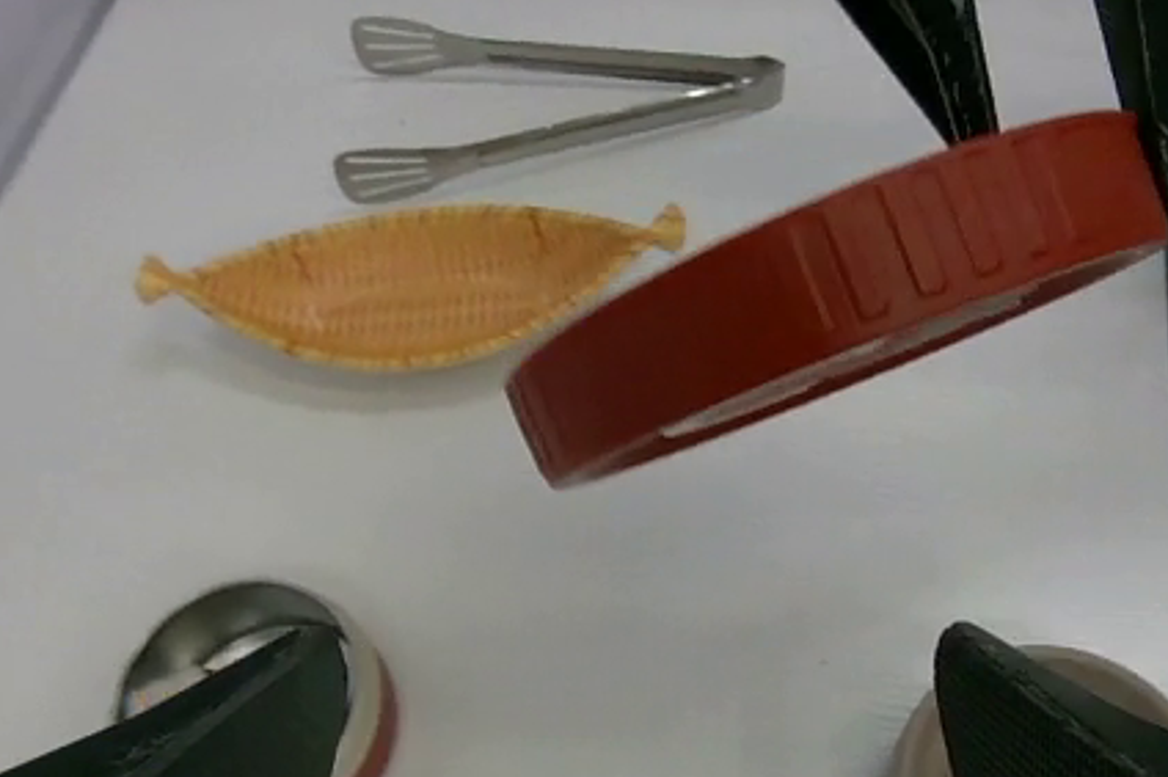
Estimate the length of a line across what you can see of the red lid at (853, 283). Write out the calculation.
Actual size ≈ 10.1 cm
Endpoints: (519, 423), (1144, 163)
Size in the image = √((1144 − 519)² + (423 − 163)²) = 677 px
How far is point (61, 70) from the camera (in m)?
0.73
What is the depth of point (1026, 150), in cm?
14.2
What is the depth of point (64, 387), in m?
0.60
